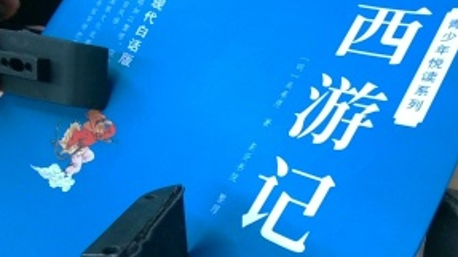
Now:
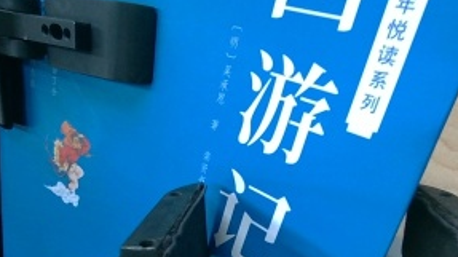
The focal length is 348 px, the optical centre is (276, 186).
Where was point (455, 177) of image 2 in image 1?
hidden
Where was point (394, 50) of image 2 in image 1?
moved
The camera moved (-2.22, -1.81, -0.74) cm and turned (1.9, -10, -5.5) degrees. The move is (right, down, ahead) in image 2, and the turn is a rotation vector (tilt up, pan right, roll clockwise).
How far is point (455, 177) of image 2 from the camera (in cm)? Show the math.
Match in image 1: hidden, so can't triangulate
Depth ≈ 16.3 cm
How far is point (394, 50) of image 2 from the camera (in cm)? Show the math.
Match in image 1: it moved, so can't triangulate
Depth ≈ 7.1 cm
